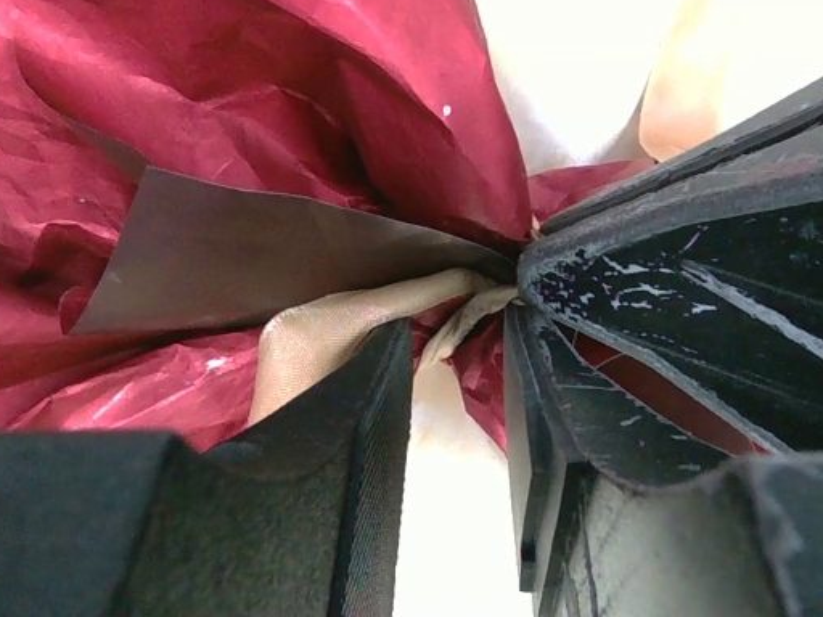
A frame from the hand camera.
Q: How far left or right of the fingertips is the red paper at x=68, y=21 in inches?
A: Left: 3.0 in
Q: Teleop check — nudging the hand 0.8 in forward, would it still be short of the red paper?
A: Yes
